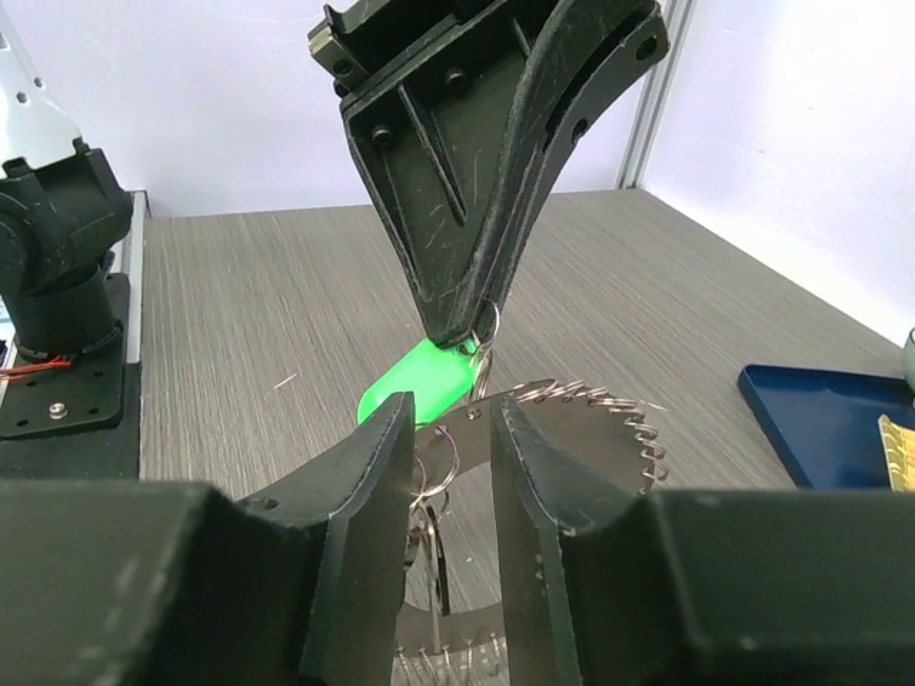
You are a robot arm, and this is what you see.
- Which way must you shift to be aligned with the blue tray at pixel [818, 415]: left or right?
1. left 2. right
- 2
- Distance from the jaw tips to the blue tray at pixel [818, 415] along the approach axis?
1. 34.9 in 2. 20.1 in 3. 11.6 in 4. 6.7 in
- 4
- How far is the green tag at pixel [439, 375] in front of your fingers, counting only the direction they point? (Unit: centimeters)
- 1.9 cm
